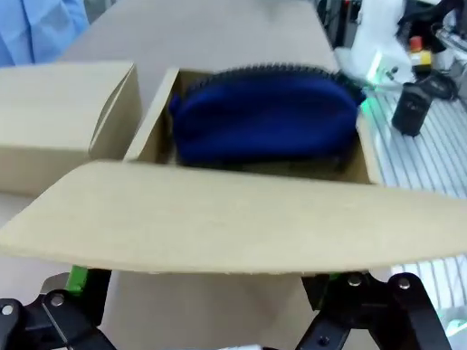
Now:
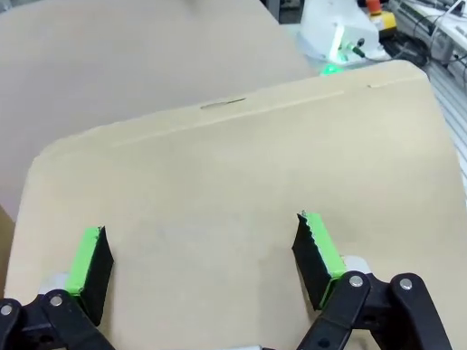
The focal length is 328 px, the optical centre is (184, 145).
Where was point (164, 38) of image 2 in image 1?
[246, 35]
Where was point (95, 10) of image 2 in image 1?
[201, 9]
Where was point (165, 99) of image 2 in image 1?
hidden
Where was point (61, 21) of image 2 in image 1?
[175, 11]
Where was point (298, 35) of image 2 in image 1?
[349, 56]
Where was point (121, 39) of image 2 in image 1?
[217, 31]
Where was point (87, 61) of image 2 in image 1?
[193, 39]
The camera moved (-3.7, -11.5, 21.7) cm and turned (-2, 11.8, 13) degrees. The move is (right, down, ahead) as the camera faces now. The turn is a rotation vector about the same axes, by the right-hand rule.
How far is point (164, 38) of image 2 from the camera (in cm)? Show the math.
In image 1: (246, 35)
Lens distortion: too large to triangulate
Depth ≈ 47.3 cm
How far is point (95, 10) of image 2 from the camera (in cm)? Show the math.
In image 1: (201, 9)
Lens distortion: too large to triangulate
Depth ≈ 58.6 cm
